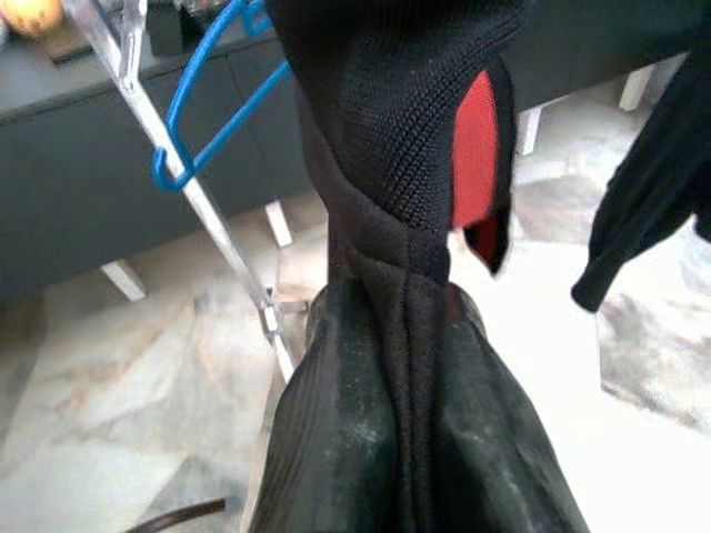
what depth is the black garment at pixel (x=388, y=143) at 6.6 cm
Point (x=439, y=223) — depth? 6.8 cm
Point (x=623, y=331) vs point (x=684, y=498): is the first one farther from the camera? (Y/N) Y
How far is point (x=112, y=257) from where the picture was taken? 86.8 cm
